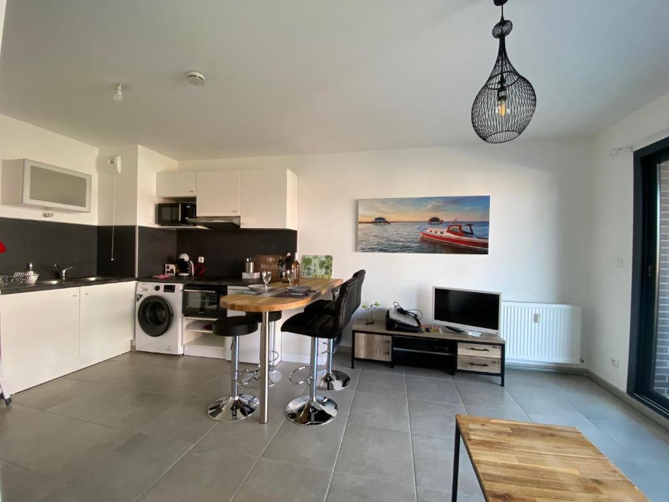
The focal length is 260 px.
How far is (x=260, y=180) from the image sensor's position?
124 inches

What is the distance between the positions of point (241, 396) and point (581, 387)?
318 cm

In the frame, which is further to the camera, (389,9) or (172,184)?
(172,184)

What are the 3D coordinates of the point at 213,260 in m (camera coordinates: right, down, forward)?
(-1.67, 0.13, 3.64)

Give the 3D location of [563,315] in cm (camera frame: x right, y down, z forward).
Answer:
(238, 67, 273)

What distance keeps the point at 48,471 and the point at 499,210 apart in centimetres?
418

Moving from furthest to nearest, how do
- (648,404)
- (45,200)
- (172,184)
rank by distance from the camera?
1. (172,184)
2. (45,200)
3. (648,404)

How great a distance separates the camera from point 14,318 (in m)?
2.20

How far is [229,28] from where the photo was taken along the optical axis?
4.91 ft

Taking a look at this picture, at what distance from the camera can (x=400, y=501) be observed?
136 cm

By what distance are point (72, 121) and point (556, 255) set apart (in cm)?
522

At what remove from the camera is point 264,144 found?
3131 mm

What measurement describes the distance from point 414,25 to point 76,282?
11.9 ft

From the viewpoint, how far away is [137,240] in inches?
127

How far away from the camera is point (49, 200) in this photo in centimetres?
270

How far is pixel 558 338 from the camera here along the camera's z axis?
2.75 meters

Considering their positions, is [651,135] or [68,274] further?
[68,274]

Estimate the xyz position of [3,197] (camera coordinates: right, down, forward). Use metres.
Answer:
(-3.18, -0.52, 2.53)

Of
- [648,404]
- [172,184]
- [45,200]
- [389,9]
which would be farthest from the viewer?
[172,184]

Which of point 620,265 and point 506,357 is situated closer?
point 620,265

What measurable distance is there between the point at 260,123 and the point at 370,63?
131 cm

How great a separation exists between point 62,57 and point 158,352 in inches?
114

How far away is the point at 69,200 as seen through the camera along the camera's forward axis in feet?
9.47
